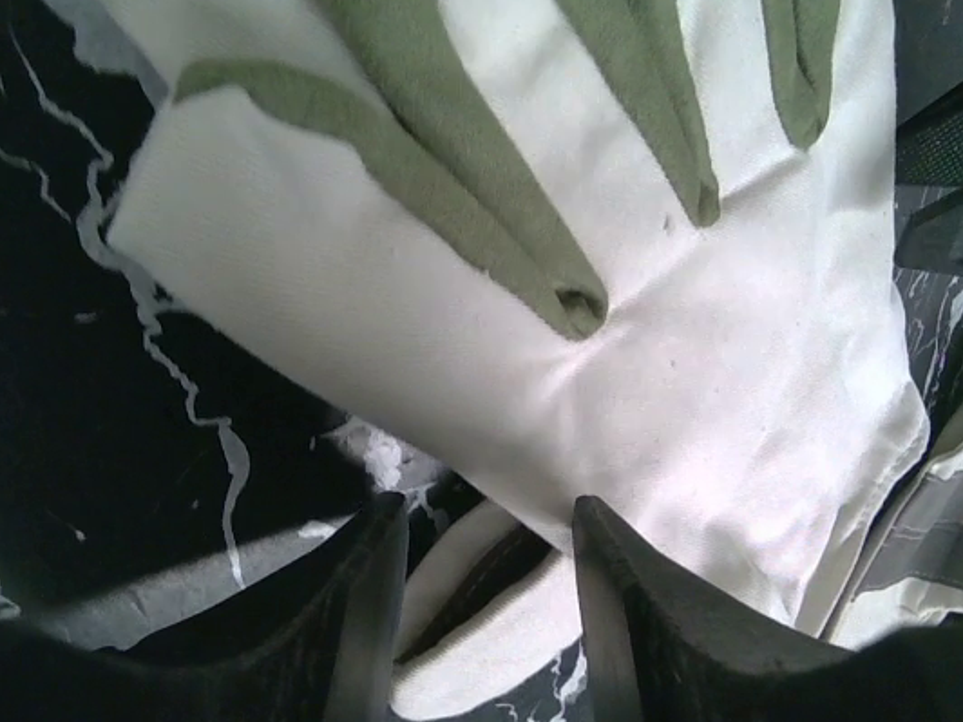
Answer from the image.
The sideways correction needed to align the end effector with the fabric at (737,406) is 6.3 centimetres to the right.
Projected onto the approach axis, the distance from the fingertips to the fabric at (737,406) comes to 3.8 centimetres.
